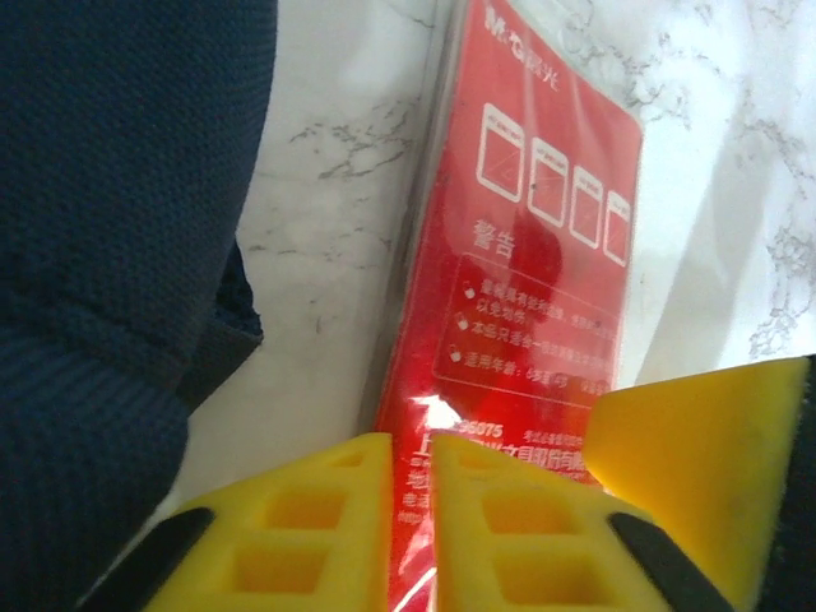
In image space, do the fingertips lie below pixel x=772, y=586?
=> no
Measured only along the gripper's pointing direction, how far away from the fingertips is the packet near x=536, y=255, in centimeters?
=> 4.1cm
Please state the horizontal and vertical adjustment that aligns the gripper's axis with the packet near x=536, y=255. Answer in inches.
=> right by 1.1in; up by 1.0in
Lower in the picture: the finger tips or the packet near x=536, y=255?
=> the finger tips
